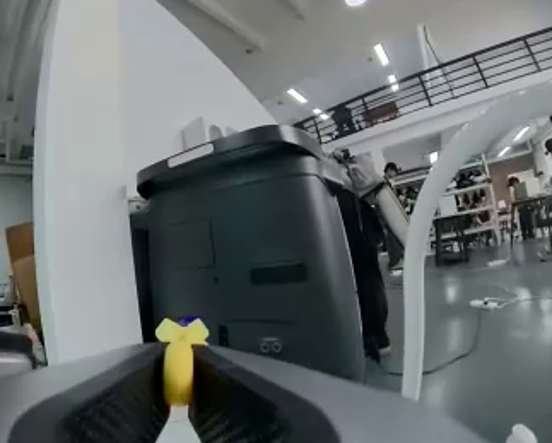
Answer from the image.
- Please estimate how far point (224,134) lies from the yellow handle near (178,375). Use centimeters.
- They're about 234 cm apart.
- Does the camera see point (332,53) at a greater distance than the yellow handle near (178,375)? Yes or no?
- yes
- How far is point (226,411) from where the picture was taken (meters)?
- Looks like 0.08 m.
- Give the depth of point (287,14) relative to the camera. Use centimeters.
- Roughly 481 cm.
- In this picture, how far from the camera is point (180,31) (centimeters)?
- The camera is 223 cm from point (180,31).
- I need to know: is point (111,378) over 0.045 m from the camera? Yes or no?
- yes
